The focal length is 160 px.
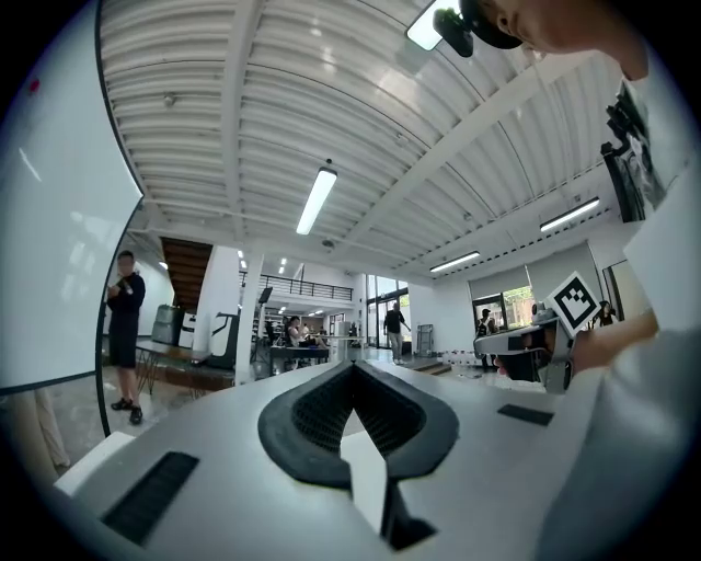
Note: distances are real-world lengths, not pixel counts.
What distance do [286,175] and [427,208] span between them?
2.049 meters

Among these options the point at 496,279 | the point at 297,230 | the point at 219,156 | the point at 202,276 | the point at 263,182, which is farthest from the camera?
the point at 496,279

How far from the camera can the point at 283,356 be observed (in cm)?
246.4

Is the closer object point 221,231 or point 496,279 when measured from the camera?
point 221,231

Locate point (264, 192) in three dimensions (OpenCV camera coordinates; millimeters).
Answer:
(-1231, -1211, 2011)

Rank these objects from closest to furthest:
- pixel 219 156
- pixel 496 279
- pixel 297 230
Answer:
pixel 219 156 → pixel 297 230 → pixel 496 279

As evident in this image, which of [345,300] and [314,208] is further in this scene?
[345,300]

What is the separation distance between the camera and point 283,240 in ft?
10.717

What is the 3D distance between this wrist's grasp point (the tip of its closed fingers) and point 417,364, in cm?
511.3

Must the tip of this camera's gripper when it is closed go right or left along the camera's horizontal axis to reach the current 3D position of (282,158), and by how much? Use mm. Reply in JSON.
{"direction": "left", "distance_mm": 800}

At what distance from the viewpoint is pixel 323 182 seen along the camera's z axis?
5.081 feet

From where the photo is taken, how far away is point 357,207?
2373mm

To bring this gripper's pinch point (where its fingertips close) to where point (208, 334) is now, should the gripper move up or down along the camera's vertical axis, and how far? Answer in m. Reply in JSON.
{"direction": "down", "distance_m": 1.054}

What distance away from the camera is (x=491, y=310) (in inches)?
153.98

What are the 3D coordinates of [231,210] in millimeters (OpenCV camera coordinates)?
(-1816, -1019, 2069)

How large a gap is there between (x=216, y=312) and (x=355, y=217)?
341.7 cm

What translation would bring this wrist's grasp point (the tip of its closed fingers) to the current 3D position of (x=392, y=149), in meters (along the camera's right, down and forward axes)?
(0.414, -1.409, 1.346)

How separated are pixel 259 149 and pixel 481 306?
605.1 cm

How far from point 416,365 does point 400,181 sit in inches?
177.04

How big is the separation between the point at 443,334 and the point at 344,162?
553.1 centimetres

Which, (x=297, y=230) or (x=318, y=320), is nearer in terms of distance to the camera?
(x=297, y=230)

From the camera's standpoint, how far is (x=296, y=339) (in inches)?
134.62

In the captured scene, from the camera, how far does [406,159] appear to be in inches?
61.21

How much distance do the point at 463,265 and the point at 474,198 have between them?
9.770 feet

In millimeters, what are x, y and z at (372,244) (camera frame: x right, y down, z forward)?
(436, -715, 3455)

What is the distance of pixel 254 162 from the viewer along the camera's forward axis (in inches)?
60.79

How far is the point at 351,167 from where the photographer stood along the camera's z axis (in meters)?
1.701
